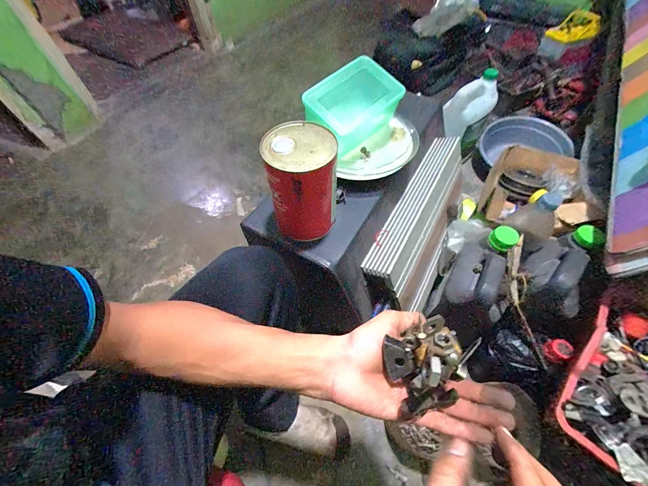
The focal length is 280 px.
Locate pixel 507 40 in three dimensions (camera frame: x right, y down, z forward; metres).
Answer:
(0.885, -0.978, 1.369)

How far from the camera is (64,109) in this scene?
1244 mm

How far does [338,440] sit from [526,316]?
0.45 m

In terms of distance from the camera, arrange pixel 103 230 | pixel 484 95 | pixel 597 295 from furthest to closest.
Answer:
pixel 103 230 > pixel 484 95 > pixel 597 295

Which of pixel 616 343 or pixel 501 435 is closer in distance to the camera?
pixel 501 435

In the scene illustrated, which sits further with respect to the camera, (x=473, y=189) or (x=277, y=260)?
(x=473, y=189)

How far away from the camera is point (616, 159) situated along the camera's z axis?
0.54 metres

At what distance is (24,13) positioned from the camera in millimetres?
1068

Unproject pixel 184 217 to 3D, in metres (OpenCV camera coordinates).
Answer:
(-0.524, -0.095, 1.070)

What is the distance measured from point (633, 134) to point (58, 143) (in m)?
1.92

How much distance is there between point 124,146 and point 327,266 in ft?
4.30

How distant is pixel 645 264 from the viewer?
0.40m

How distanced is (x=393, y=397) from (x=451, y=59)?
5.105ft

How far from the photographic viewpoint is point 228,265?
1.319 feet

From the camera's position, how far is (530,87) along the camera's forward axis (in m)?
1.21

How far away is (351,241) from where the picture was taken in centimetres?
47.9

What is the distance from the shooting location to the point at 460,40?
1.34m

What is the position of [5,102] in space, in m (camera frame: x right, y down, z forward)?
(-1.283, -0.566, 1.144)

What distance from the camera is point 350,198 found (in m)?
0.51

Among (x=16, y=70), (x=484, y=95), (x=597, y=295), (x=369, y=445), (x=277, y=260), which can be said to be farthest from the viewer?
(x=16, y=70)

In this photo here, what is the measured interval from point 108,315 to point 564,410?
0.59 metres

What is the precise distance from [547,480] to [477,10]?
72.02 inches

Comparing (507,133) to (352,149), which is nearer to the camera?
(352,149)
